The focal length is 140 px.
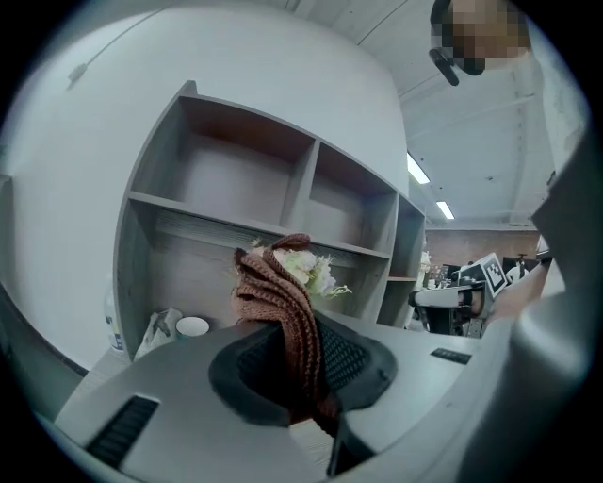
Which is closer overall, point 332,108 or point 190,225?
point 190,225

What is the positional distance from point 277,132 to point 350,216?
34.7 centimetres

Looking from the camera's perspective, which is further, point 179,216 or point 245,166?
point 245,166

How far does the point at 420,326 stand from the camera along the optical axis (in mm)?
1896

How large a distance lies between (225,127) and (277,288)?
37.3 centimetres

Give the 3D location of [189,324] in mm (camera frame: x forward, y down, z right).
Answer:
(237, 186, -246)

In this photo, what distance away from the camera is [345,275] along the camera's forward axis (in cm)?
48.1

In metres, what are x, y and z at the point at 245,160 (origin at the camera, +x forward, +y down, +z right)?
(0.327, -0.207, -0.146)

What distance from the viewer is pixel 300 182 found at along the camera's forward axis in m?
0.292

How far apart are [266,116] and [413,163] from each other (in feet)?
7.430

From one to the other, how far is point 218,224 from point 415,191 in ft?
13.425

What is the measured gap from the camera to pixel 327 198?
17.20 inches

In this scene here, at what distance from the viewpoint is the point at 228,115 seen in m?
0.219

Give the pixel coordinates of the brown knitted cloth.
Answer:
(283, 301)

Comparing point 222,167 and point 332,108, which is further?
point 332,108

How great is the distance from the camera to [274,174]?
1.187 feet

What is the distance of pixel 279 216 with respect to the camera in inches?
14.68

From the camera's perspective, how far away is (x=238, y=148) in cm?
31.6
